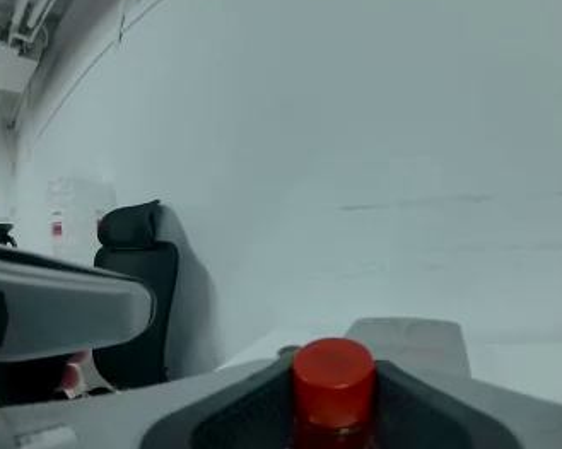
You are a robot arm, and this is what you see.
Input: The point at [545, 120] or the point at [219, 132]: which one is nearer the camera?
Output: Of the point at [545, 120] and the point at [219, 132], the camera is closer to the point at [545, 120].
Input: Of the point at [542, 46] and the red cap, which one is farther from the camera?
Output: Between the red cap and the point at [542, 46], the greater distance from the camera belongs to the point at [542, 46].
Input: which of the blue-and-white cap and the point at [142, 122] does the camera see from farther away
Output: I can't tell, because I don't see any blue-and-white cap.
